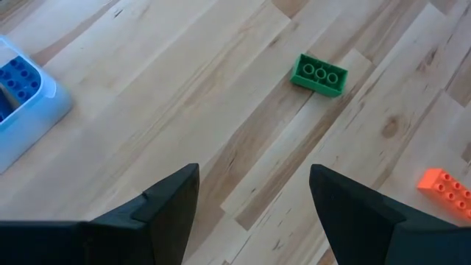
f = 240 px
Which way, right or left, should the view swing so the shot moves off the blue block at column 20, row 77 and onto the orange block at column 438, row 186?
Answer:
right
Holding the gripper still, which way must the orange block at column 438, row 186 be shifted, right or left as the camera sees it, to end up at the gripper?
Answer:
left
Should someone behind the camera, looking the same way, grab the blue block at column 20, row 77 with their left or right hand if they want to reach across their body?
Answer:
right
